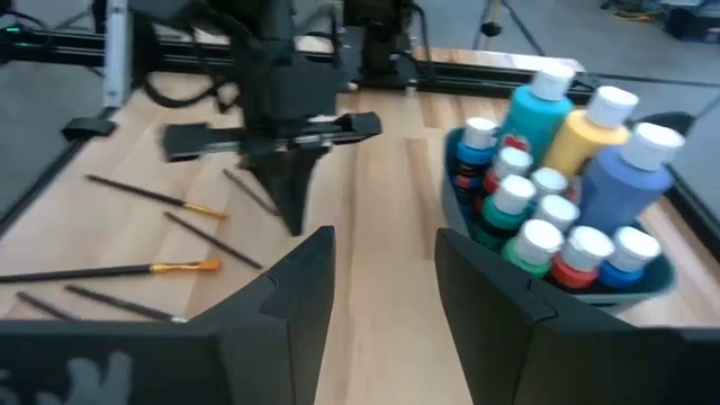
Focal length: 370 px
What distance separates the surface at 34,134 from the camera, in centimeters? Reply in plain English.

From the lens, the surface at 34,134 is about 165.0 cm away.

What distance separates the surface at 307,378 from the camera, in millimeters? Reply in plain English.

The depth of the surface at 307,378 is 77 mm.

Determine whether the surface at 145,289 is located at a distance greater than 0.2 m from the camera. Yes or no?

Yes

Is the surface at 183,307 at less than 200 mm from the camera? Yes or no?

No

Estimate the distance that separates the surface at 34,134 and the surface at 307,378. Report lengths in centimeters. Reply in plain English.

Taking depth into account, the surface at 34,134 and the surface at 307,378 are 218.1 cm apart.

